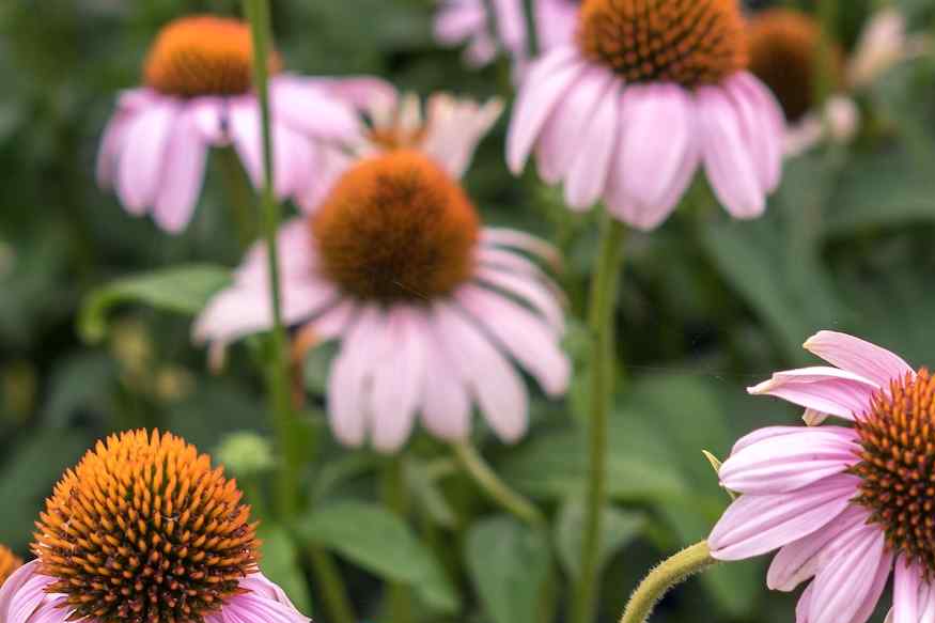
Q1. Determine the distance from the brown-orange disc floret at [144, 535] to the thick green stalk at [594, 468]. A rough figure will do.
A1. 207 millimeters

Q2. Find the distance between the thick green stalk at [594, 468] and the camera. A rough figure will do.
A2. 592 millimeters

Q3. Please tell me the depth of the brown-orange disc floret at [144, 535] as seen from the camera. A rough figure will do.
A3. 400 millimeters

